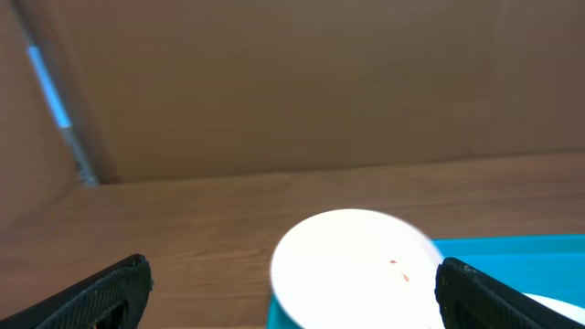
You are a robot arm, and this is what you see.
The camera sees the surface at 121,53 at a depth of 22.2 in.
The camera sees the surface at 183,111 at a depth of 23.9 in.
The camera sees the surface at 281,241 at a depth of 14.1 in.
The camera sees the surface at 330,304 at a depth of 12.2 in.
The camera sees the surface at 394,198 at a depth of 19.6 in.
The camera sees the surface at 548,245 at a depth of 13.8 in.
